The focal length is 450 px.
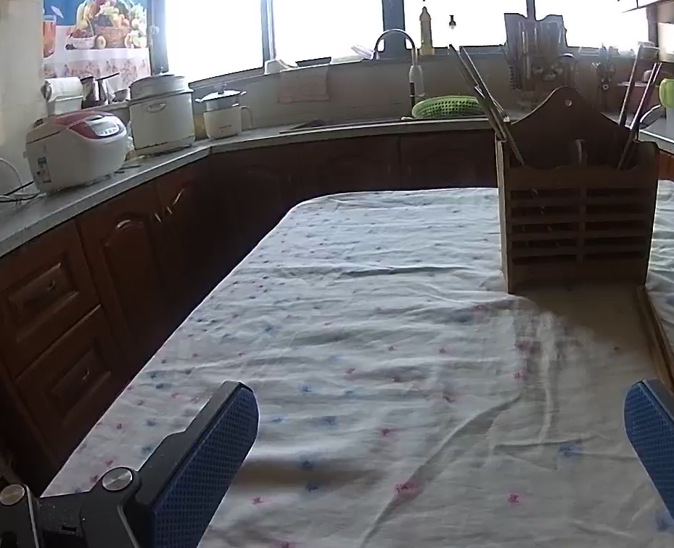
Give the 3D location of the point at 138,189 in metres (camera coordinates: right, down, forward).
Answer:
(-0.595, -0.235, 1.207)

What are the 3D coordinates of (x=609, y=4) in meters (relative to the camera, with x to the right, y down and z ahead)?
(1.195, -1.272, 1.508)

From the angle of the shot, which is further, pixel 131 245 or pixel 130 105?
pixel 130 105

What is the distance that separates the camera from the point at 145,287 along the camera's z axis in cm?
123.7

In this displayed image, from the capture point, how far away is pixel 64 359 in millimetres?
906

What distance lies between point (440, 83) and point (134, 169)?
1280 mm

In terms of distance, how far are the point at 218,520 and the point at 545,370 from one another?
0.750 feet

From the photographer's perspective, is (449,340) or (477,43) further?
(477,43)

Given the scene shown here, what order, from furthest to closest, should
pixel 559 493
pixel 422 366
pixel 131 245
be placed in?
pixel 131 245 > pixel 422 366 > pixel 559 493

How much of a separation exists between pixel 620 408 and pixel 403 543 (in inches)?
6.09

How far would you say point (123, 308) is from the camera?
1.139 m

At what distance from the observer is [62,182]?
111.4 cm

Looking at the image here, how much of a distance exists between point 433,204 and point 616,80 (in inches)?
57.85

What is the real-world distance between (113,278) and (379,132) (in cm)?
93.4

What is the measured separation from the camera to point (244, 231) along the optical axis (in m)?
1.677

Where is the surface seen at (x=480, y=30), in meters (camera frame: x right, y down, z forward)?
(0.624, -1.151, 1.795)

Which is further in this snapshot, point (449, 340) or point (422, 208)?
point (422, 208)

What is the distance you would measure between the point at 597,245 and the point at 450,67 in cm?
164.5

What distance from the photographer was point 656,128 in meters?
0.974

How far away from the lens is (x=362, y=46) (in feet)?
6.119

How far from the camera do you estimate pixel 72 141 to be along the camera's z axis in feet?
3.448

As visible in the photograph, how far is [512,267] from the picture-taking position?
0.378 m

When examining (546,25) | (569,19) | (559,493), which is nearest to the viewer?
(559,493)
